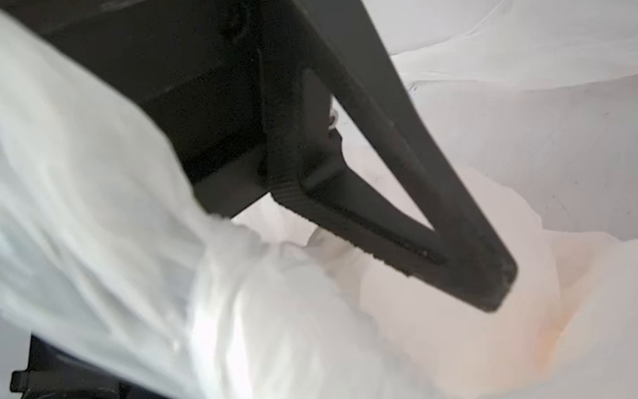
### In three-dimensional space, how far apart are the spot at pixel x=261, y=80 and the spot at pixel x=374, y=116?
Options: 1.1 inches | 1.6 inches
1.6 inches

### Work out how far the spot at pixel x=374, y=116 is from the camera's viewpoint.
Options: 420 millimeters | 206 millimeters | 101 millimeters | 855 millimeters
101 millimeters

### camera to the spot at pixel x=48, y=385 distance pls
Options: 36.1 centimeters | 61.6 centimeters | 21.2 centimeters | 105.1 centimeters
36.1 centimeters

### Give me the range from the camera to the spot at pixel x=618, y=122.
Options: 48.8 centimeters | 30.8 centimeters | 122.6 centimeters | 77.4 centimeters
30.8 centimeters

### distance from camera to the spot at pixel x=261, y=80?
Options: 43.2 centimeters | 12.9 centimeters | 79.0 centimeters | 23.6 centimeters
12.9 centimeters

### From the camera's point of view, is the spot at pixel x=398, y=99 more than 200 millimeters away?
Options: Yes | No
No

